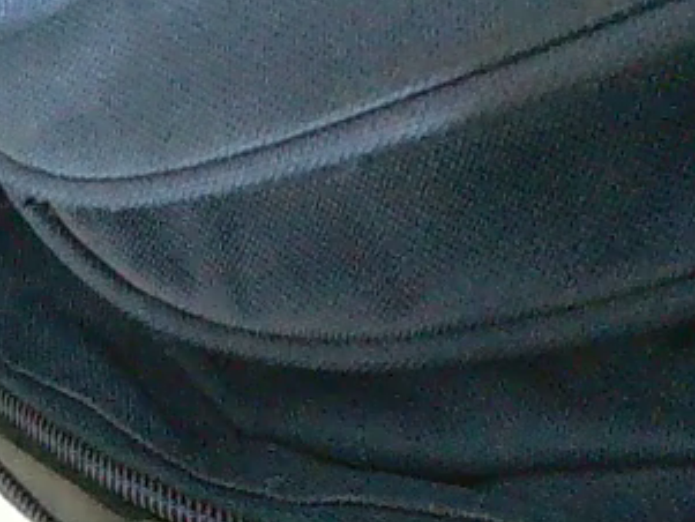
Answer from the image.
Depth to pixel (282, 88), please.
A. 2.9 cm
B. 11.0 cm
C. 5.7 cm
B

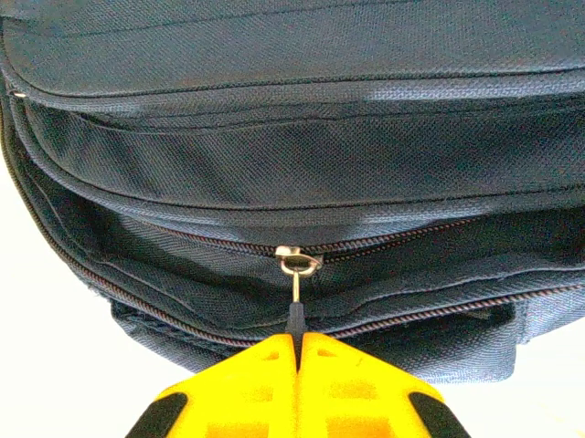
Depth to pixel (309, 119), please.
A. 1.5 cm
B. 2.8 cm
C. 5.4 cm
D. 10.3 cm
D

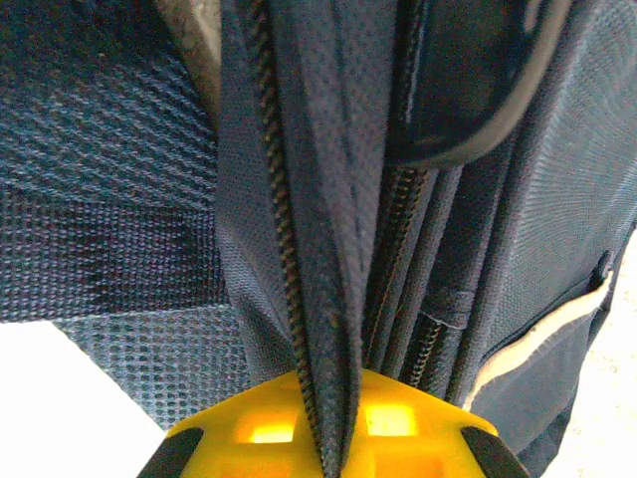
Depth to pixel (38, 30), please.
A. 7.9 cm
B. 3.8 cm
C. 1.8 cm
A

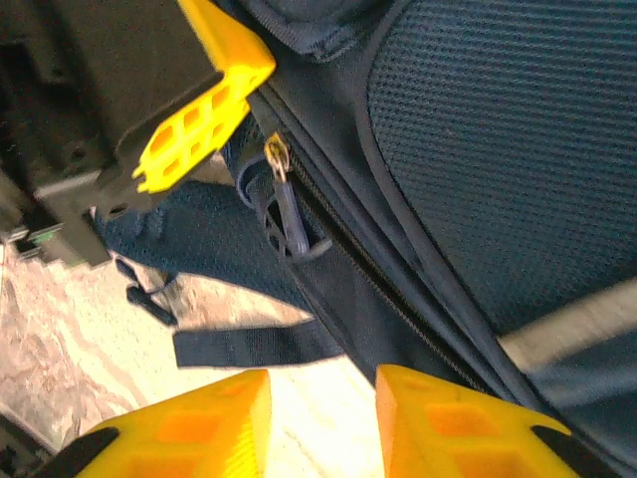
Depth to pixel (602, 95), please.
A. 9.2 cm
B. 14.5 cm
A

